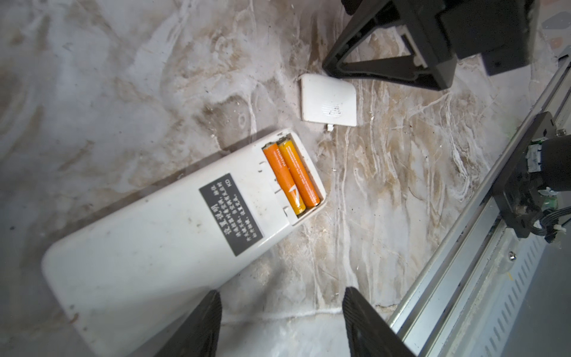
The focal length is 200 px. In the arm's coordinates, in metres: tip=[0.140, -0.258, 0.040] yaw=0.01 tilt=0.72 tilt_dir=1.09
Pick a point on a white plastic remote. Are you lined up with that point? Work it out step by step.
White plastic remote: at (155, 247)
Where the gripper would land if it went straight down: (259, 284)
Error right in the picture ≈ -0.054 m
Error up in the picture ≈ 0.026 m
Picture right, in the arm's axes = (cos(yaw), sin(yaw)) = (cos(0.01), sin(0.01)) = (1.000, 0.010)
Picture up, in the arm's axes = (-sin(yaw), cos(yaw)) = (-0.010, 1.000)
Move = error right * picture right + error up * picture up = -0.054 * (1.000, 0.010) + 0.026 * (-0.010, 1.000) = (-0.054, 0.025) m
Target = tip + move = (0.140, -0.258) + (-0.054, 0.025) = (0.086, -0.233) m
Length of the move = sqrt((-0.054)^2 + 0.025^2) = 0.060 m
Lined up (within 0.02 m)? 0.060 >= 0.02, so no
